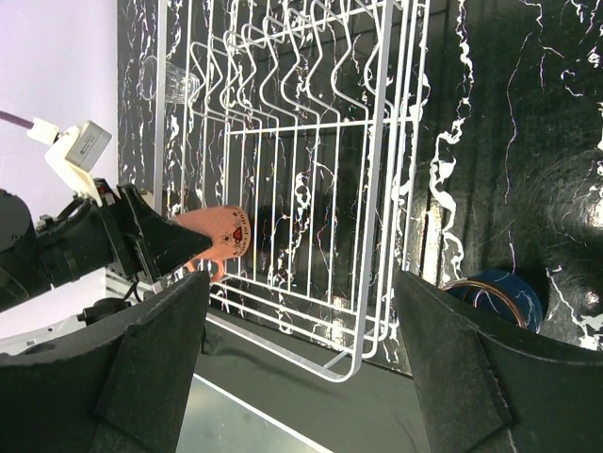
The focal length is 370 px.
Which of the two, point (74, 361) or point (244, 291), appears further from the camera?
point (244, 291)

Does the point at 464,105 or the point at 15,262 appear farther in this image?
the point at 464,105

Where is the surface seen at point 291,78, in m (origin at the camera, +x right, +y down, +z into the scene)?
(-0.017, -0.185, 0.450)

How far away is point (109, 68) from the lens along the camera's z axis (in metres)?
0.804

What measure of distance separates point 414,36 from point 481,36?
60 mm

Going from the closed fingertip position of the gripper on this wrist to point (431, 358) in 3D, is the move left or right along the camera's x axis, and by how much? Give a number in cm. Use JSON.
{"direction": "right", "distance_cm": 3.8}

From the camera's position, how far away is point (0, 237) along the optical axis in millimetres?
250

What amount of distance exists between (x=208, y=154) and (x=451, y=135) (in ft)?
1.219

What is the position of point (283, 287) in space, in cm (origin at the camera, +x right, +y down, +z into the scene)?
(-2.8, 7.3, 47.5)

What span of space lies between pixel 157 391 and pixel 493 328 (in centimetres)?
8.7

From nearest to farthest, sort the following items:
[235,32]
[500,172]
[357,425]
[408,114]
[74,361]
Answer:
1. [74,361]
2. [500,172]
3. [408,114]
4. [357,425]
5. [235,32]

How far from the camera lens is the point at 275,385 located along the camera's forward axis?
48.8 cm

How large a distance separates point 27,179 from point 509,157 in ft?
2.780

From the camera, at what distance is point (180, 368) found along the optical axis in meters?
0.115

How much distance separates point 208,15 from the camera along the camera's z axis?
55.6 centimetres

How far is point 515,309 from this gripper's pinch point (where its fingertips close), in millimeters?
157

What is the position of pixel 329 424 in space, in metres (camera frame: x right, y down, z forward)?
(0.028, 0.227, 0.430)

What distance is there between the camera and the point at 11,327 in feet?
2.412

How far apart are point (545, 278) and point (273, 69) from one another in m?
0.375

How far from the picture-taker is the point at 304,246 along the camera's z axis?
0.447 m

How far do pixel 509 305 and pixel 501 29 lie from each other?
0.222 m

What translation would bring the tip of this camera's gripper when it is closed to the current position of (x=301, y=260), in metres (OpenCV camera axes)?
(-0.003, 0.018, 0.302)

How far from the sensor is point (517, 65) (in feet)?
0.950

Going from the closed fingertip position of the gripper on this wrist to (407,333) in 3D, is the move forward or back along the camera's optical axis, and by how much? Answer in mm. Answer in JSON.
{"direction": "back", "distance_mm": 19}

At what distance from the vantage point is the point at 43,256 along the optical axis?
0.987 feet

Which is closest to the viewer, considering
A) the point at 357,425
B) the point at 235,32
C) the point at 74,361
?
the point at 74,361

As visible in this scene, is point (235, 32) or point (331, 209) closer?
point (331, 209)
